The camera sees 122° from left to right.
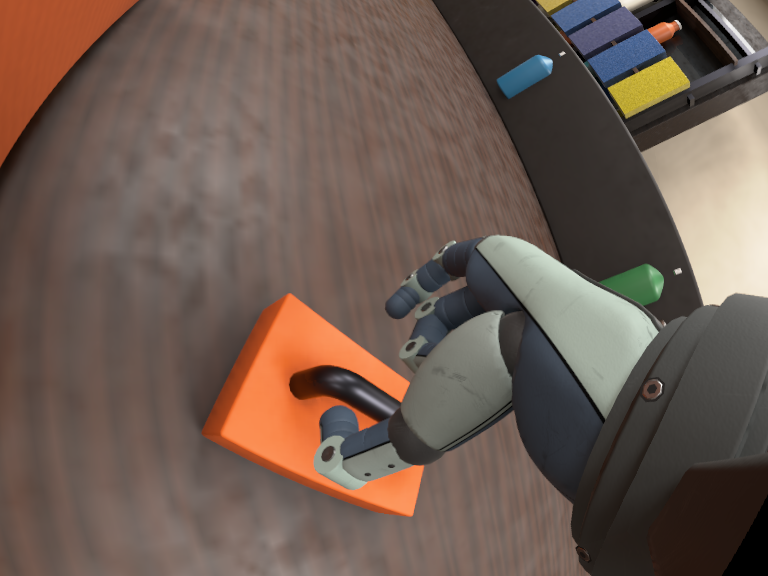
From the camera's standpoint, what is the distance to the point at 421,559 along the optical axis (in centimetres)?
23.4

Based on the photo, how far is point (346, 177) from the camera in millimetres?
333

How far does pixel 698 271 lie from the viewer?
171.2cm

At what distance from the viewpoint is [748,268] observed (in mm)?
1449

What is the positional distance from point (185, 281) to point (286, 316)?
0.066 meters

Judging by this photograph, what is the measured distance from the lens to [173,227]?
19.4cm

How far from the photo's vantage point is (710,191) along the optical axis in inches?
64.36

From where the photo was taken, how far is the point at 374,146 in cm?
39.0

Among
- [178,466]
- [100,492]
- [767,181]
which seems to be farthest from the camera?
[767,181]

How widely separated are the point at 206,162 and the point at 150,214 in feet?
0.205

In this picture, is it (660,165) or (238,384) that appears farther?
(660,165)

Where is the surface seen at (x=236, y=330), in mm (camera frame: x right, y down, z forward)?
(-89, 26, 205)

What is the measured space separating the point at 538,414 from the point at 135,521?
187 mm

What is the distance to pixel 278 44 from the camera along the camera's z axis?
13.01 inches

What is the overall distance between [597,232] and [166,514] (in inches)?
37.11

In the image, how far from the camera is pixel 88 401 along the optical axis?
12.9 centimetres

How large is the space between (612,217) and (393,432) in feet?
2.918

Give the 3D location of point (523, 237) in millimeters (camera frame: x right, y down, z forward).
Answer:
(276, -100, 672)

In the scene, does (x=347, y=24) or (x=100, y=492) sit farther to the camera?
(x=347, y=24)

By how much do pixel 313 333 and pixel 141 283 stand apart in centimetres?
10.5

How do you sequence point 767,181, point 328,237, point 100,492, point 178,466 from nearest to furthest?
1. point 100,492
2. point 178,466
3. point 328,237
4. point 767,181

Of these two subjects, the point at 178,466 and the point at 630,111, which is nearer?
the point at 178,466

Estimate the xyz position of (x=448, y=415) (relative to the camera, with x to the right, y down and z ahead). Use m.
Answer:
(0.015, 0.030, 0.081)
